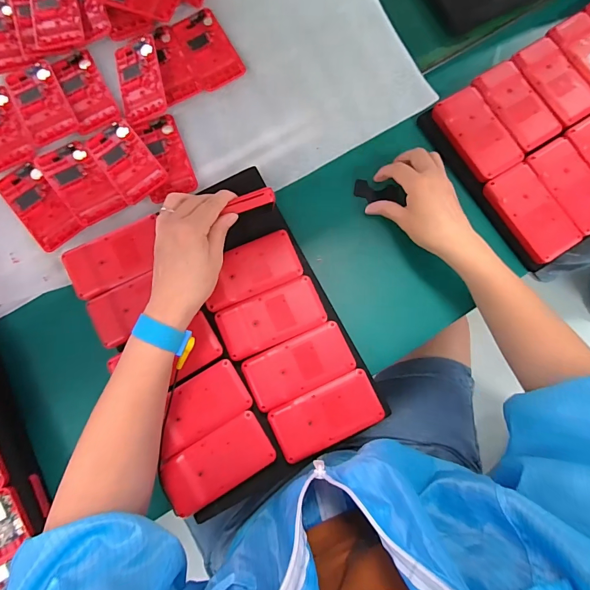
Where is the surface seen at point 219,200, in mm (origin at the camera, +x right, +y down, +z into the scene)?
(-79, -98, 379)

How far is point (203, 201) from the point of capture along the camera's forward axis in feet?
1.218

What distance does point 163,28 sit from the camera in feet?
1.653

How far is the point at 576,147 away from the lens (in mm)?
458

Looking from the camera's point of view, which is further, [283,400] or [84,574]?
[283,400]

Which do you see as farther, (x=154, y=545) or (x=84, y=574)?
(x=154, y=545)

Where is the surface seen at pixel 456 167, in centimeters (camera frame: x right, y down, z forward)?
(21.1, -16.6, 47.8)

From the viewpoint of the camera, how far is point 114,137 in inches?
18.59

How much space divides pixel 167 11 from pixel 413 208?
419 mm

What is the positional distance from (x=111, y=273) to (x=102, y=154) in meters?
0.165

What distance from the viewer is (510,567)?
23.2 centimetres

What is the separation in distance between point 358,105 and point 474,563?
18.91 inches

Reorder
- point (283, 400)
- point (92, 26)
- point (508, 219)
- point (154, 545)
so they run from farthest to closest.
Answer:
point (92, 26) → point (508, 219) → point (283, 400) → point (154, 545)

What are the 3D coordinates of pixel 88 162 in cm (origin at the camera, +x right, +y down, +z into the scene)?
(-26.2, -16.8, 46.3)

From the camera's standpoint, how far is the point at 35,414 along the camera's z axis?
1.399 ft

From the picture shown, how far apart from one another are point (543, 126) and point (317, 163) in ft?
0.958

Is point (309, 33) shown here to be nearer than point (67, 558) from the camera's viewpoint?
No

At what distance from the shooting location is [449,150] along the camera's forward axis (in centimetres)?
47.7

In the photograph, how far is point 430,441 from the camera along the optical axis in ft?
1.890

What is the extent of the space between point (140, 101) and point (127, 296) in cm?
26.2

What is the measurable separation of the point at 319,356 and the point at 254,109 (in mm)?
332

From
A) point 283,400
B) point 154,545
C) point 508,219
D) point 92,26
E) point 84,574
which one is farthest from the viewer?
point 92,26

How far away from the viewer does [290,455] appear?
39.7cm
